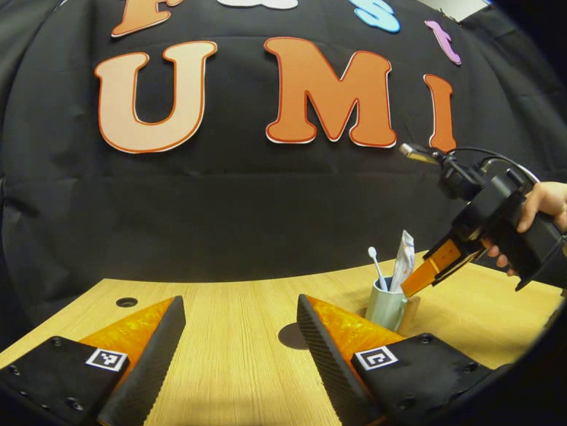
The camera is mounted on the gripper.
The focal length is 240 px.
Estimate the distance from the camera to the spot at pixel column 195, row 351.
Answer:
34.1cm, roughly.
depth of the spot at pixel column 287, row 351
Answer:
Depth: 36.8cm.
i need the depth for the spot at pixel column 380, row 302
Answer:
The depth is 39.5cm.
